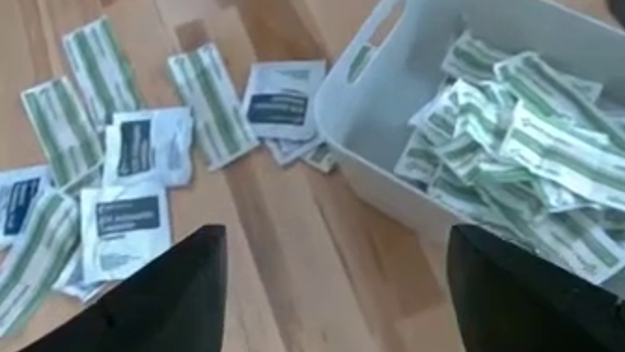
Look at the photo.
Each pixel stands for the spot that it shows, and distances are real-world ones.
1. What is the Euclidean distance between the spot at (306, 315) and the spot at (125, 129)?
My estimate is 16.5 cm.
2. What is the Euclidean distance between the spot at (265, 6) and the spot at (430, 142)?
My estimate is 16.1 cm.
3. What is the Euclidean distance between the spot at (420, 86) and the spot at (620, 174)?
My estimate is 12.1 cm.
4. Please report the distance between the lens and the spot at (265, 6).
It's 40.4 cm away.
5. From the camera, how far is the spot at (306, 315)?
I'd say 32.8 cm.
